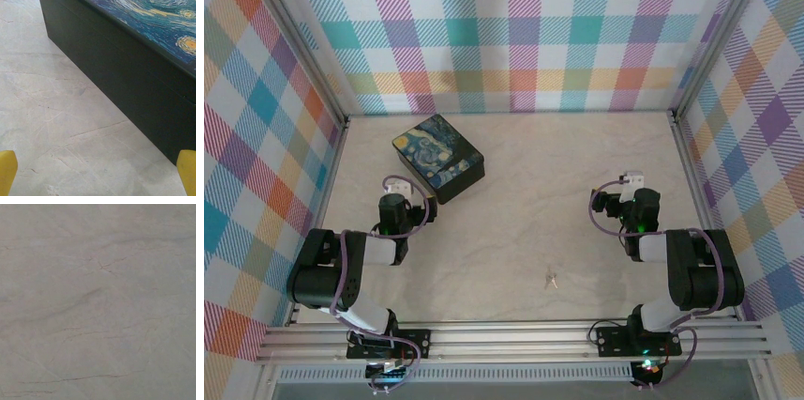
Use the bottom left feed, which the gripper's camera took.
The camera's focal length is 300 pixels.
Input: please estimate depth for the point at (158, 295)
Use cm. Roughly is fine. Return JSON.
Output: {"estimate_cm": 22}
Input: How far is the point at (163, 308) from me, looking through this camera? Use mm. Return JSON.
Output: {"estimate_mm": 217}
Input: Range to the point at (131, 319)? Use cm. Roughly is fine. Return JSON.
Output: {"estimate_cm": 21}
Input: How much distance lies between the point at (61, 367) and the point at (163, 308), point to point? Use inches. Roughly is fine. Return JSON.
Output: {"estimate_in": 3}
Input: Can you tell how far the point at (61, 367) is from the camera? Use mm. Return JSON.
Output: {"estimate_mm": 184}
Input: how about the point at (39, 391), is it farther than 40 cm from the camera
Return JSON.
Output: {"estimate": false}
